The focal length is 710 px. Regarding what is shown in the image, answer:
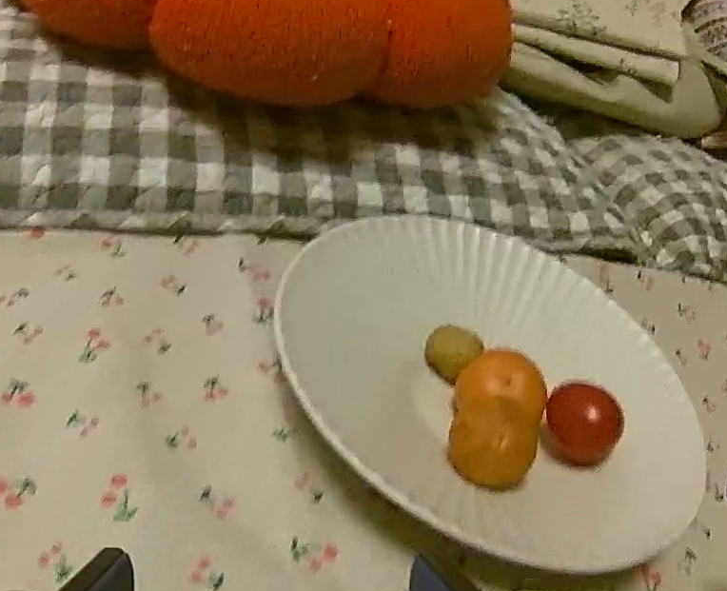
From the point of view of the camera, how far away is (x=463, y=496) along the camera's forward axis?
26.2 cm

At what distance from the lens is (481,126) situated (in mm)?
489

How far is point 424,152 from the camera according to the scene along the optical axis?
1.450ft

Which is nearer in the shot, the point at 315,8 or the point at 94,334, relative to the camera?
the point at 94,334

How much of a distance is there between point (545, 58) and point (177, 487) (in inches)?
20.20

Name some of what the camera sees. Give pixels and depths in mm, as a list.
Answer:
- small yellow-green fruit (454,348): 329 mm
- white ribbed plate (359,310): 329 mm
- red tomato (584,422): 295 mm

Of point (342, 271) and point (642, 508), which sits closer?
point (642, 508)

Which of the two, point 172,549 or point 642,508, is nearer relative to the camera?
point 172,549

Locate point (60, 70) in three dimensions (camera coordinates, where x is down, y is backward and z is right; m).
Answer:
(-0.132, -0.361, -0.165)

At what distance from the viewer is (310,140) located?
0.409 meters

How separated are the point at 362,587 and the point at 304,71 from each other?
10.16 inches

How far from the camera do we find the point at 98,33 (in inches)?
14.00

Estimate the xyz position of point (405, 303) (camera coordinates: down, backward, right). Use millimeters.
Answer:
(4, -353, 21)

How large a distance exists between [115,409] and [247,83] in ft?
0.621

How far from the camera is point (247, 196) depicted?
0.376 meters

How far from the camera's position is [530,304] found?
0.376 m

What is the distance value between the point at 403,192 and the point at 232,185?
103 mm

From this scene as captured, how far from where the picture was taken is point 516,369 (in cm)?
30.4
